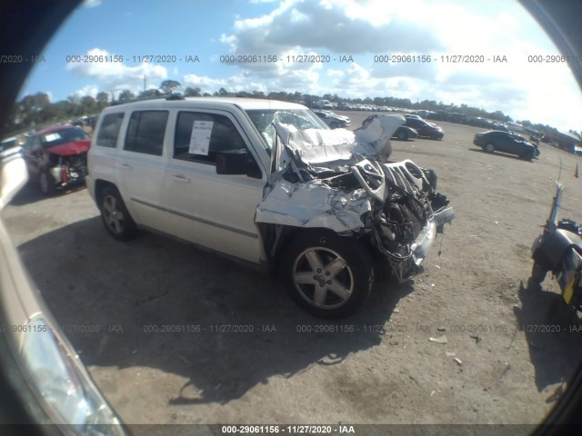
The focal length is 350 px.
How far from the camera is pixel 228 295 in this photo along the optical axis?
372cm

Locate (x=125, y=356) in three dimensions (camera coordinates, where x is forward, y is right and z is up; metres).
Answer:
(2.88, -1.36, -1.14)

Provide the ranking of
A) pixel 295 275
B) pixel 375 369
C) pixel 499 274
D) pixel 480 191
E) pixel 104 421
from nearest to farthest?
pixel 104 421
pixel 375 369
pixel 295 275
pixel 499 274
pixel 480 191

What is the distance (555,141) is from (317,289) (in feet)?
6.88

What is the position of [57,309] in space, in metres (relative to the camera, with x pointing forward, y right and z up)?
(3.51, -2.34, -0.92)

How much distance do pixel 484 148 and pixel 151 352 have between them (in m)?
23.2

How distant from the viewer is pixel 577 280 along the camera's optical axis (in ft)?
9.27

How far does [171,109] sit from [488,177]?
10.7 m

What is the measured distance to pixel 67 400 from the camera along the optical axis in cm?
162

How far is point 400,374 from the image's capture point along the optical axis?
2.70 m

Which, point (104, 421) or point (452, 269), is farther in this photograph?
point (452, 269)

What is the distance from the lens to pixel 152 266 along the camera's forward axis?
14.3ft

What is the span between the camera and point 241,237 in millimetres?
3514

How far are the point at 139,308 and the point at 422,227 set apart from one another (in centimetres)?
307

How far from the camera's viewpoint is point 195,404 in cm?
240

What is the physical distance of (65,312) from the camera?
346 centimetres

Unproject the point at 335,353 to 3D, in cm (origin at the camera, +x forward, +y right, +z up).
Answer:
(290, 37, -113)

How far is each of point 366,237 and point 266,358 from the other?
137 centimetres

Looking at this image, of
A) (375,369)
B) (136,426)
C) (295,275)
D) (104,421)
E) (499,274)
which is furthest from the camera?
(499,274)

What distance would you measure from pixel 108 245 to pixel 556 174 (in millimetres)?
15396

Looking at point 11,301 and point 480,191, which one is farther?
point 480,191

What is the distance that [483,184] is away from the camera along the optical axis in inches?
392

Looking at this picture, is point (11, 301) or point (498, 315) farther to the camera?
point (498, 315)
